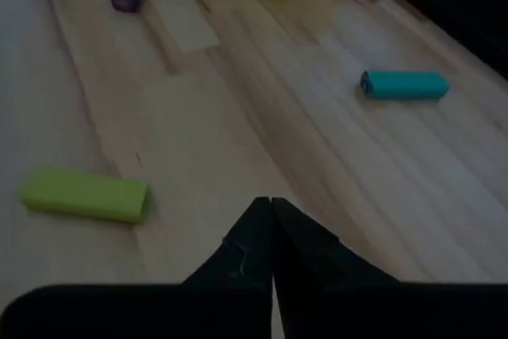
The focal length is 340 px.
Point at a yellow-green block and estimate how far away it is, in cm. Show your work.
Location: (60, 190)
Opposite edges: (22, 185), (143, 202)
Span in the image = sqrt((143 - 22)^2 + (202 - 185)^2) = 122 px
Physical span: about 7.6 cm
Distance = focal length * physical span / span in the image = 340 * 7.6 / 122 = 21.2 cm
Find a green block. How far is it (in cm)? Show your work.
Location: (385, 84)
Opposite edges: (361, 85), (447, 85)
Span in the image = 447 - 361 = 86 px
Physical span: about 7.9 cm
Distance = focal length * physical span / span in the image = 340 * 7.9 / 86 = 31.2 cm
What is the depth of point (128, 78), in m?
0.289
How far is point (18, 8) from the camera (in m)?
0.328
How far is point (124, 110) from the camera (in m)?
0.269
